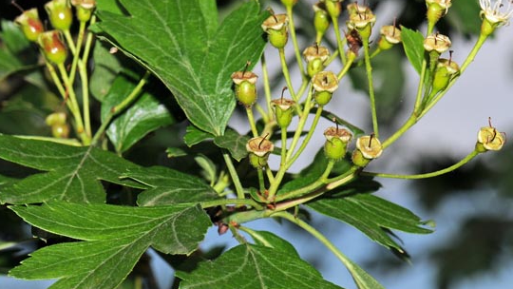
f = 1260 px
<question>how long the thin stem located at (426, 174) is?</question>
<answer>roughly 21mm</answer>
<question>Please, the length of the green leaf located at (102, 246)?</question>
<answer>roughly 35mm</answer>
